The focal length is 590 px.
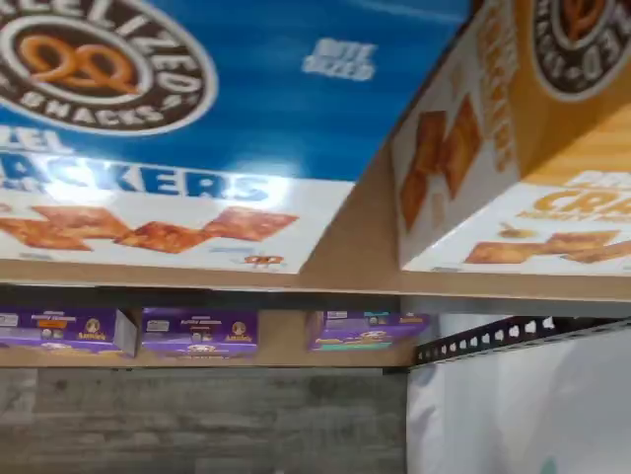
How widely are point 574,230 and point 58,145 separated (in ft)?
0.61

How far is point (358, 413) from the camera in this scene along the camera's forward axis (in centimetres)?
100.1

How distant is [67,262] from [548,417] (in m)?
0.72

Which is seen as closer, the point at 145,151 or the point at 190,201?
the point at 145,151

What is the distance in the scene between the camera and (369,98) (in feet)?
0.42

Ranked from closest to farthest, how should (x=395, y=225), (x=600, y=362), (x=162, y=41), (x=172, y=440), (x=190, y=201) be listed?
(x=162, y=41)
(x=190, y=201)
(x=395, y=225)
(x=600, y=362)
(x=172, y=440)

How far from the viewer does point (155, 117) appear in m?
0.14

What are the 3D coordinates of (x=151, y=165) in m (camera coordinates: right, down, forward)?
(-0.049, -0.023, 0.168)

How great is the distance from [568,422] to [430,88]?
645 mm

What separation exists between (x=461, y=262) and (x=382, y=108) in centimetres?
16.7

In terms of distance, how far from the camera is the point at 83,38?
0.377 feet

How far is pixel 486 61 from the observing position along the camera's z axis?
21.3 cm

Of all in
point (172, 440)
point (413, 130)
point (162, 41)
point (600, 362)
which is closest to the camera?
point (162, 41)

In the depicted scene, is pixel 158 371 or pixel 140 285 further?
pixel 158 371

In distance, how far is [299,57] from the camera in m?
0.12

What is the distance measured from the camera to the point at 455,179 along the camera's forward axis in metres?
0.23

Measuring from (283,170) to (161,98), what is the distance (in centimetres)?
4.4

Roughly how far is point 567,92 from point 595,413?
66.9 centimetres

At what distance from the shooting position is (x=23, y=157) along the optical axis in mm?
167

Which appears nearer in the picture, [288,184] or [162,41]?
[162,41]

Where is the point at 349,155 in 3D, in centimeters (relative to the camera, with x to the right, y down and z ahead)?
(0.7, -2.4, 15.8)

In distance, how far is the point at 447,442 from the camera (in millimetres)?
936

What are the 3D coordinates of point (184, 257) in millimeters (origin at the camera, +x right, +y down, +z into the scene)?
(-62, 4, 267)
